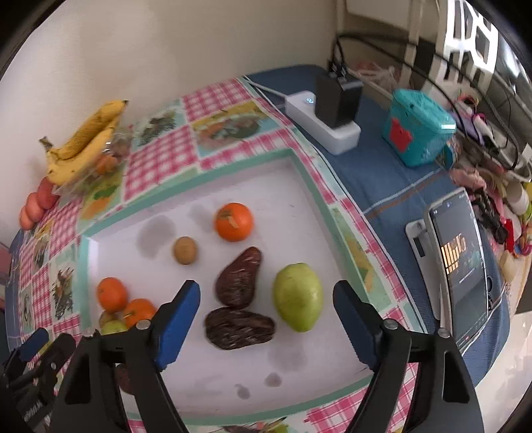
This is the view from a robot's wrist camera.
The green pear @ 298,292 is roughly 4 cm across.
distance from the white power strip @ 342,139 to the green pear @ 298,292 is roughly 19 cm
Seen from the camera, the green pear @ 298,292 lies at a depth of 14 cm.
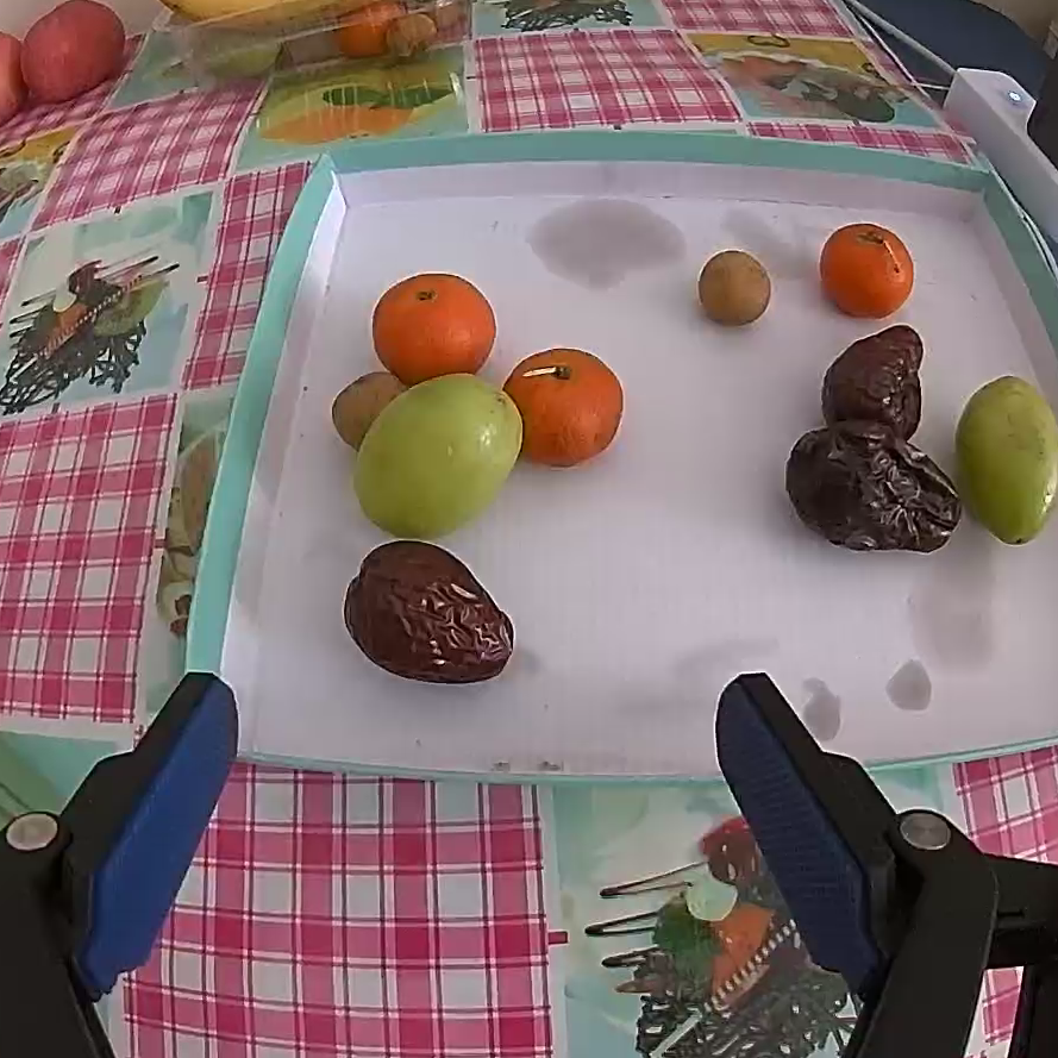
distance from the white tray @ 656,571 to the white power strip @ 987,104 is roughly 33 cm
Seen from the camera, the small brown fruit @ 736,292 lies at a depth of 23 cm.
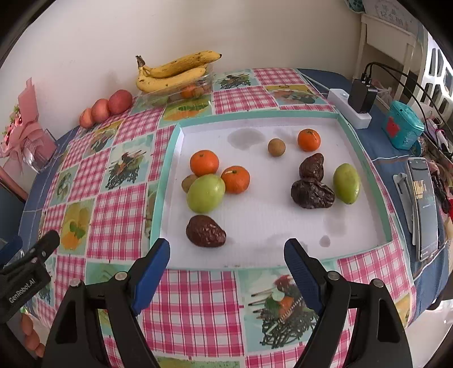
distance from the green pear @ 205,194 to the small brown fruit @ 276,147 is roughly 12 cm
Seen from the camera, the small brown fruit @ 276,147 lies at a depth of 23 cm.
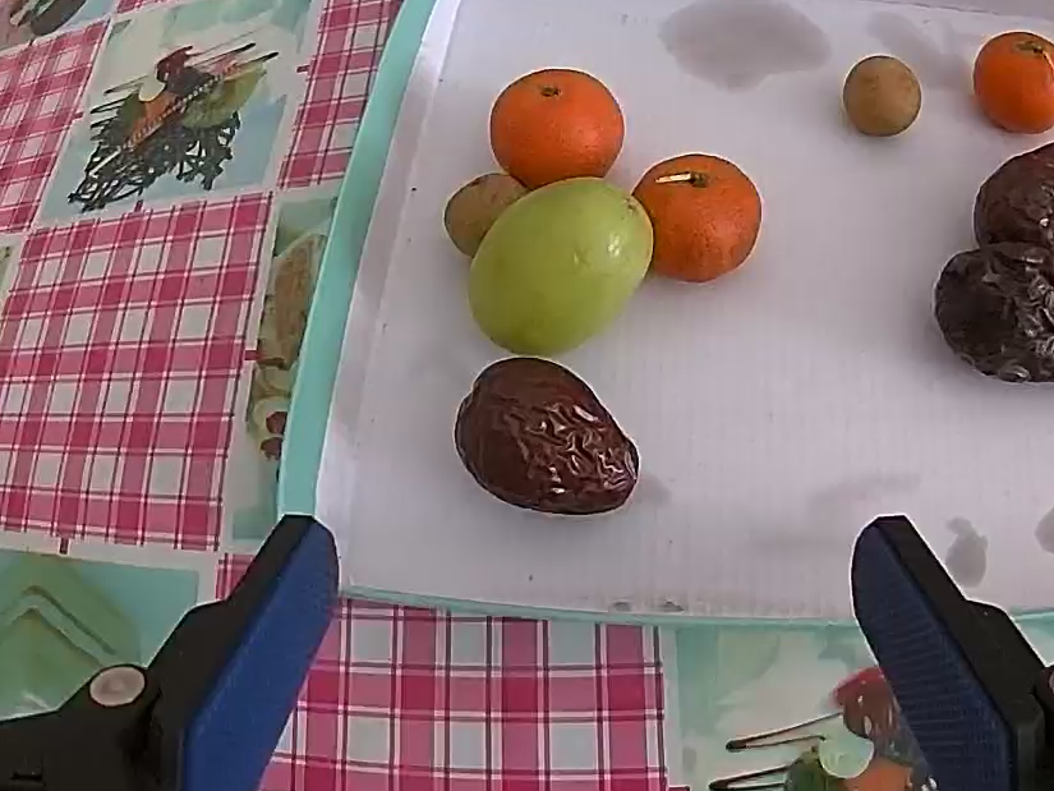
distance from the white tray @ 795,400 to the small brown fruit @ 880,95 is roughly 10 cm
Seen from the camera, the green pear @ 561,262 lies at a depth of 19 cm.
